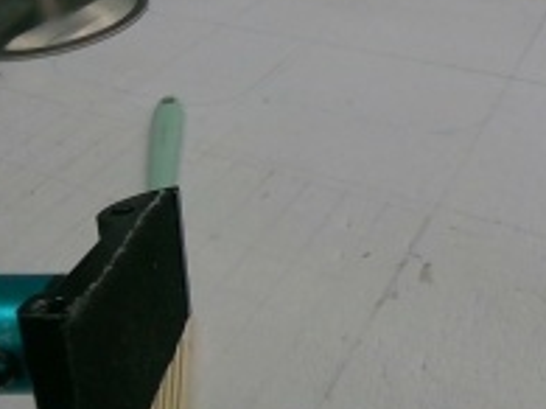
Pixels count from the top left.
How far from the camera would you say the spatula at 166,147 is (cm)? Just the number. 31
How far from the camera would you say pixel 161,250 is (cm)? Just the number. 9
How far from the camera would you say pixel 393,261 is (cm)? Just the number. 24
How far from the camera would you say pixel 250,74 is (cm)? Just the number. 37
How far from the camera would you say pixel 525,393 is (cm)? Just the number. 19
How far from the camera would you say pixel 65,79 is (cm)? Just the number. 38
